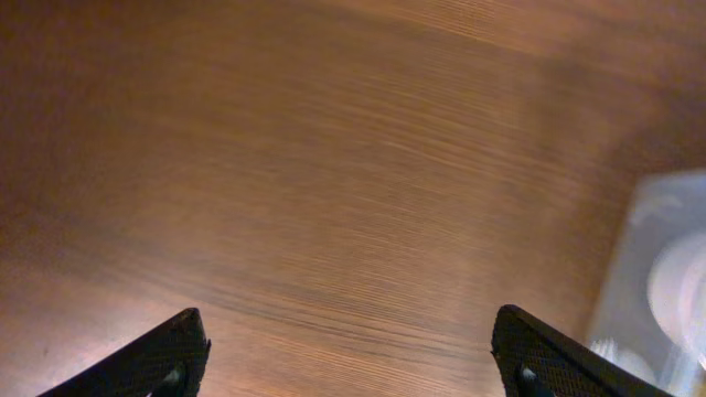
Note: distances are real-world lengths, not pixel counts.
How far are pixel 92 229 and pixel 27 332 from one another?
108 millimetres

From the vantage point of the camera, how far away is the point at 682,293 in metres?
0.28

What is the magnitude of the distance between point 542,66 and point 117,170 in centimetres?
36.5

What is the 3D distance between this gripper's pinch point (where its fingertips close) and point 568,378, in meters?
0.05

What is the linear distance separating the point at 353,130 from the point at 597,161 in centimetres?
20.1

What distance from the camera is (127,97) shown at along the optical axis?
0.986 feet

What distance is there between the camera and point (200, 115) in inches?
11.78

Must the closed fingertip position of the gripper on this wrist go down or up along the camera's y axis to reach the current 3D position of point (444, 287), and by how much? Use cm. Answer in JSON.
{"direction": "down", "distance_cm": 3.9}

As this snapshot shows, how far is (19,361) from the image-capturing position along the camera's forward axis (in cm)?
31.1

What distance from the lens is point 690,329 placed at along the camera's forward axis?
0.28 metres

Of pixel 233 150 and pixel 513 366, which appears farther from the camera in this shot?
pixel 233 150

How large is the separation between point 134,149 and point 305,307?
0.20 metres

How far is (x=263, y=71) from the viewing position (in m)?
0.30

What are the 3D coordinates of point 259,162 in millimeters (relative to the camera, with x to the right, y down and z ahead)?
(-79, -31, 299)

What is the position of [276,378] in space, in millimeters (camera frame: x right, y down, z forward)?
(-67, 153, 305)

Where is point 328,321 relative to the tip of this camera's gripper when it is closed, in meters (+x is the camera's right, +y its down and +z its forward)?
(-0.021, 0.069, 0.206)

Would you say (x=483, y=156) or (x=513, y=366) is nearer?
(x=513, y=366)

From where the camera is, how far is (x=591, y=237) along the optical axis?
0.959 ft

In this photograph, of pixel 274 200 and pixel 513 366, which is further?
pixel 274 200

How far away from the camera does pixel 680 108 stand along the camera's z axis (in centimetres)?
28.7

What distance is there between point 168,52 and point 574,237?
371 mm

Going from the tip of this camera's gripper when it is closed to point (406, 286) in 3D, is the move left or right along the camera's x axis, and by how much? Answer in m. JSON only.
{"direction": "right", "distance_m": 0.044}

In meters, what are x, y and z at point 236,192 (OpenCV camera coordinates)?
(-0.099, -0.006, 0.300)

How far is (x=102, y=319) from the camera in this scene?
308 millimetres

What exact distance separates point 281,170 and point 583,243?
0.840 ft
